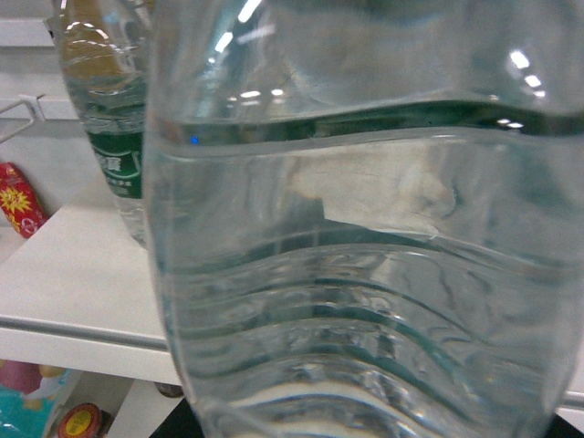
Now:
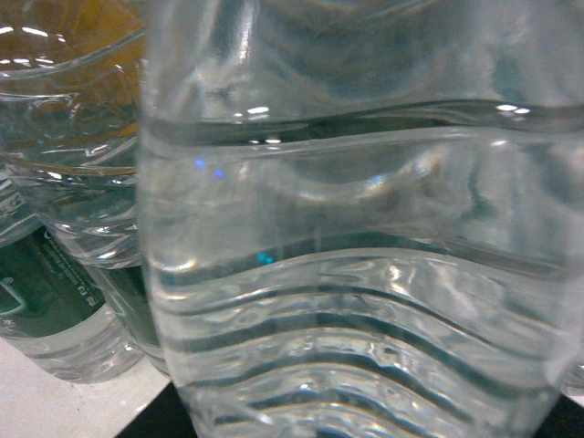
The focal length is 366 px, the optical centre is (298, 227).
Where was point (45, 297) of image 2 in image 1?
[137, 167]
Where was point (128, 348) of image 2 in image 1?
hidden
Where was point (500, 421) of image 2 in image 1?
on the gripper
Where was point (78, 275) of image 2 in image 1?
hidden
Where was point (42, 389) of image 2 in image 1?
[115, 252]
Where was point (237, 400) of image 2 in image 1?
on the gripper
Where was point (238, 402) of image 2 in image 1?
on the gripper
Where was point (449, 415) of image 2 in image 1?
on the gripper
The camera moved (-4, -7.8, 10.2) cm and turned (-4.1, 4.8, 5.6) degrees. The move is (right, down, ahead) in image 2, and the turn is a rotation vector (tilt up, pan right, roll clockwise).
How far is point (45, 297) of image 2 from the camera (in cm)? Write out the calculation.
In image 1: (137, 167)
Lens distortion: small
Corrected for the turn = (137, 167) rotated by (4.1, -4.8, -5.6) degrees = (90, 155)
Disparity in y = 155 - 297 = -142 px
Pixels from centre = 155 - 227 = -72 px
Depth = (focal length * move down - pixels from centre * move ahead) / disparity = (366 * (-7.8) - (-72) * 10.2) / (-142) = (-2854.8 - (-734.4)) / (-142) = -2120.4 / (-142) = 14.9 cm
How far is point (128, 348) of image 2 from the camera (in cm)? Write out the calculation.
In image 1: hidden, so can't triangulate
Depth by eye ≈ 19.8 cm
